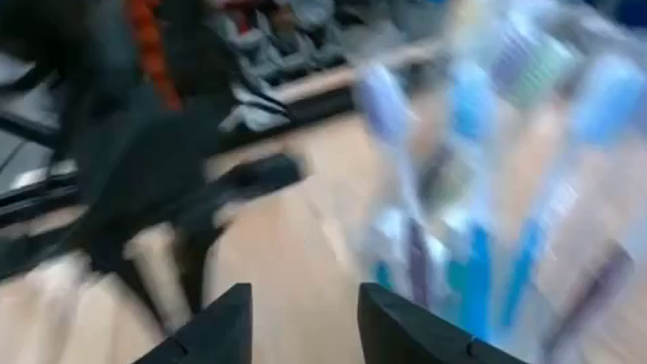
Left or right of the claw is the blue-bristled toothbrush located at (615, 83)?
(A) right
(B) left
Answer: A
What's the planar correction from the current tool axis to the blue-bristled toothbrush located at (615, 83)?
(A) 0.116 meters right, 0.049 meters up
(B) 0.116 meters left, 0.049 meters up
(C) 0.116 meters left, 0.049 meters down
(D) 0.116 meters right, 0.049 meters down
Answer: A
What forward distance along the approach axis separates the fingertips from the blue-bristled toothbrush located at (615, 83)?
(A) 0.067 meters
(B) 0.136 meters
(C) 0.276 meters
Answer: A
